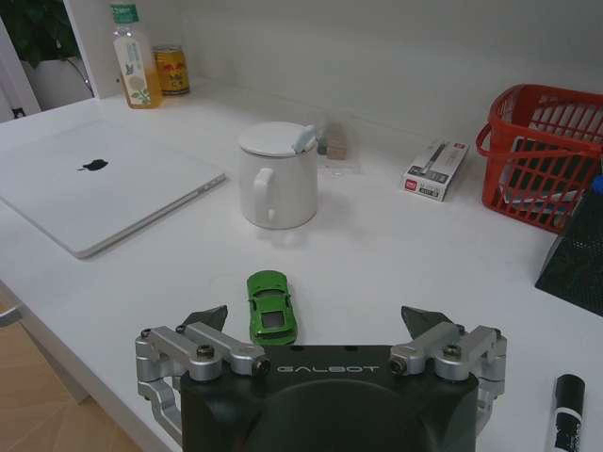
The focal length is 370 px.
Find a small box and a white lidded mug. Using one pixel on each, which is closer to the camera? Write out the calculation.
Small box: pixel (436, 169), depth ~ 49.2 cm
White lidded mug: pixel (276, 173), depth ~ 37.6 cm
Depths: 37.6 < 49.2
Closer: white lidded mug
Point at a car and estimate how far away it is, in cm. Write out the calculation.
Position in the image: (272, 306)
Opposite edges: (250, 309), (292, 306)
Size in pixels = sqrt((292 - 250)**2 + (309 - 306)**2) = 42 px
Physical size ~ 3.6 cm
Depth = focal length * physical size / size in pixels = 370 * 3.6 / 42 = 31.7 cm
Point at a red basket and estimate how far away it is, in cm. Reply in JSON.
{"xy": [542, 151], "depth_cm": 36.5}
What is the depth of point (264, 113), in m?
0.698
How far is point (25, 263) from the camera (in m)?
0.370
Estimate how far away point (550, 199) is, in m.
0.405
